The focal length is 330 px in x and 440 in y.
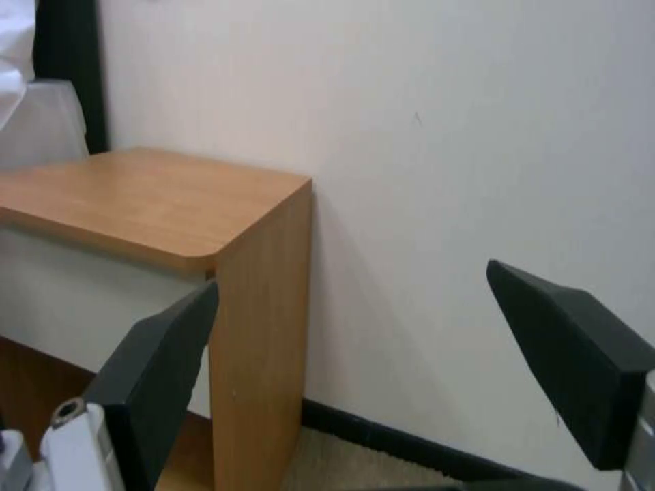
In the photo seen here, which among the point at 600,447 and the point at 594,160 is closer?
the point at 600,447

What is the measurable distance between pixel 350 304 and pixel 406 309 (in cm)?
11.1

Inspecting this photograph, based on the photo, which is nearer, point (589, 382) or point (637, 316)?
point (589, 382)

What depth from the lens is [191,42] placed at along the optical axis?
63.3 cm

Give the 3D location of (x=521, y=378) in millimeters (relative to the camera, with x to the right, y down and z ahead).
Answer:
(361, 184, 616)

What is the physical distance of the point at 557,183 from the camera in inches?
20.59

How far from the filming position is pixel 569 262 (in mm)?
546

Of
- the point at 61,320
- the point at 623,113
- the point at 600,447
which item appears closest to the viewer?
the point at 600,447

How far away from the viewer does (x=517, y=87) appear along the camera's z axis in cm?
50.7

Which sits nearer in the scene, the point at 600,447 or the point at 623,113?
the point at 600,447

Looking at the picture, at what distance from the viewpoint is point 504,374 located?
0.624 m

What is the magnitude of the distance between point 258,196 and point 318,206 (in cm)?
16.4

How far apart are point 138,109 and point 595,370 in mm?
812

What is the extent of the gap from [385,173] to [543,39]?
0.273 meters

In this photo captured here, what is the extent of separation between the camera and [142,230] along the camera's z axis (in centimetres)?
35.7

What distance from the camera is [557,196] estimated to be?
527 mm

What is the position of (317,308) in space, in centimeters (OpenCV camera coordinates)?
(-2.2, 9.7, 70.0)

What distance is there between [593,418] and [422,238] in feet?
1.768

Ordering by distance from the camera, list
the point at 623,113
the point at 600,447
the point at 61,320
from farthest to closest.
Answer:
the point at 623,113
the point at 61,320
the point at 600,447

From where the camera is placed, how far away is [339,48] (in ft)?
1.851

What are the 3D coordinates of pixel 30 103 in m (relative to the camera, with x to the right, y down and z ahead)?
(-0.505, -0.182, 0.560)

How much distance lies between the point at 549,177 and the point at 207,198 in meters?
0.525

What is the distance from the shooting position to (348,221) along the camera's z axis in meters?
0.633
